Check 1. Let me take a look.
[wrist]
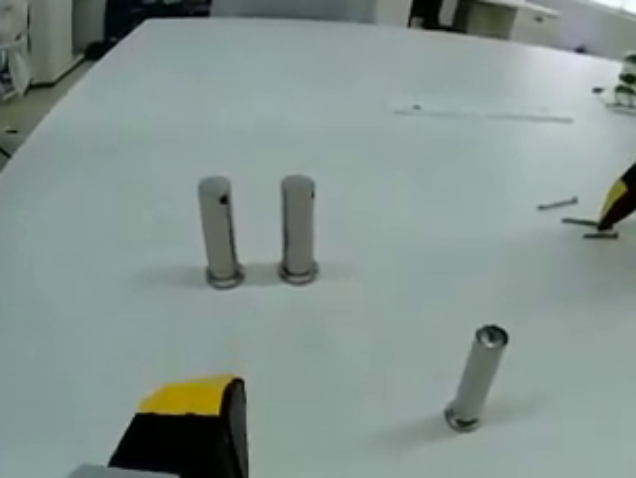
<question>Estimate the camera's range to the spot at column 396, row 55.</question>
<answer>Approx. 77.1cm.</answer>
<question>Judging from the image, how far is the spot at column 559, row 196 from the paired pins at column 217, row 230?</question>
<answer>Approx. 31.4cm.</answer>
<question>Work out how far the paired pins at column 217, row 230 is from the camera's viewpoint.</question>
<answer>Approx. 25.4cm.</answer>
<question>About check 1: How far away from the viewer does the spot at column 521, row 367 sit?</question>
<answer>Approx. 22.4cm.</answer>
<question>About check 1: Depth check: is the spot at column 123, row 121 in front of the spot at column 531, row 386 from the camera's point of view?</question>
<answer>No.</answer>
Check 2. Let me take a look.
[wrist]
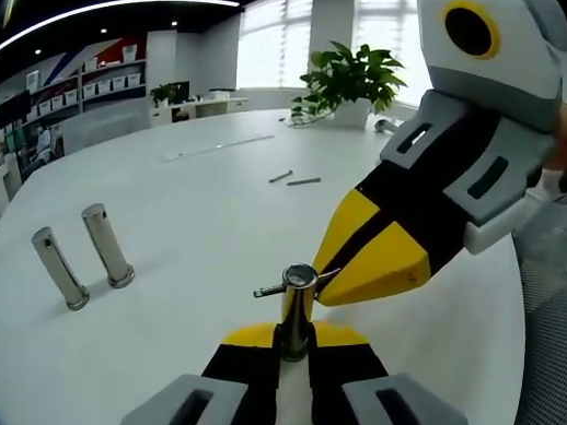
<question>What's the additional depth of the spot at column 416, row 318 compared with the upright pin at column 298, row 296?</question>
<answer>Approx. 4.7cm.</answer>
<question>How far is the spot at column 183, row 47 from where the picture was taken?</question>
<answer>Approx. 388.6cm.</answer>
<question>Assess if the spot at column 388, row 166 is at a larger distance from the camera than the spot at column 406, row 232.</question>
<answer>Yes.</answer>
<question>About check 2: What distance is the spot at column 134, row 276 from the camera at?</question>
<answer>Approx. 15.5cm.</answer>
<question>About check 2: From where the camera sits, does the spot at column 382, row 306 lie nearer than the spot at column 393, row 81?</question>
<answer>Yes.</answer>
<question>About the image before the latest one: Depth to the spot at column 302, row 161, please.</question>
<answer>Approx. 40.8cm.</answer>
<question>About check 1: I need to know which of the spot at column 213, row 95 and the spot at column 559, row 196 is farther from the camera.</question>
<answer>The spot at column 213, row 95.</answer>
